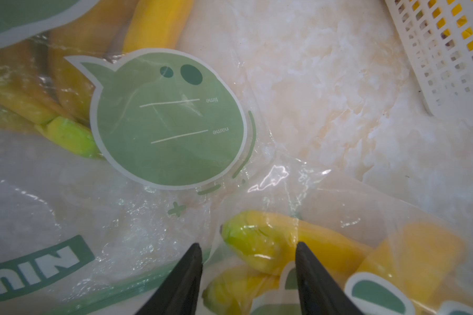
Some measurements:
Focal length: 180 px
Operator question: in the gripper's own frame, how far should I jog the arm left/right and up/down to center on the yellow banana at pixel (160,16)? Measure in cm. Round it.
7cm to the left, 12cm up
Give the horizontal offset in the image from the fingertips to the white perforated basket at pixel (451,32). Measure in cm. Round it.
18cm to the right
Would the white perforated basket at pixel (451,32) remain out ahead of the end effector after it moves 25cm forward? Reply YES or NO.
NO
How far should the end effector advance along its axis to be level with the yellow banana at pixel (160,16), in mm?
111mm
